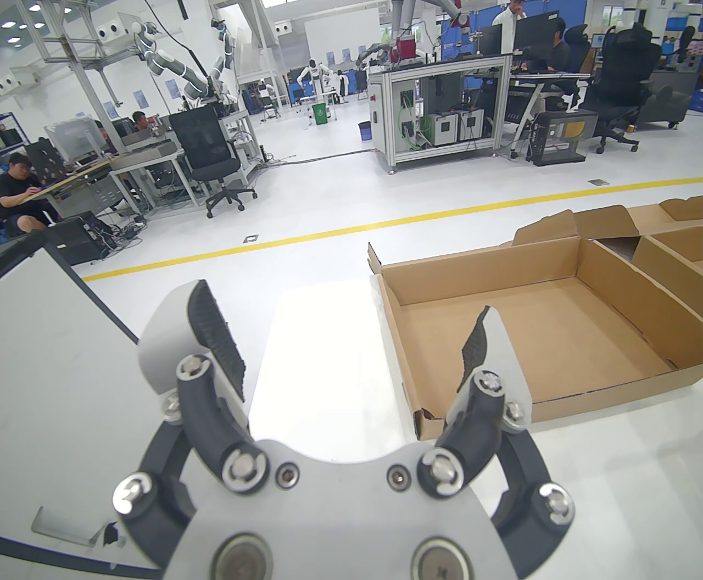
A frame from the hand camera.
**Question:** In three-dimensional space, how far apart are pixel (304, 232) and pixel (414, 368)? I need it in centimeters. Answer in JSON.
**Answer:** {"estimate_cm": 206.1}

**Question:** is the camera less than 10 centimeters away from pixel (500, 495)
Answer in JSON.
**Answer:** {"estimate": false}

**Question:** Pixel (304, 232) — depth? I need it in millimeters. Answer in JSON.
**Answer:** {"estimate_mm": 2255}

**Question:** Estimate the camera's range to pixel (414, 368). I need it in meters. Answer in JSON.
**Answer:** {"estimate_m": 0.333}

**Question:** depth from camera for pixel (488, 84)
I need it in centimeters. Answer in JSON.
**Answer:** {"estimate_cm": 277.3}

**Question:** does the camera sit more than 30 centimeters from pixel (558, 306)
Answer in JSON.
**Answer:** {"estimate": true}

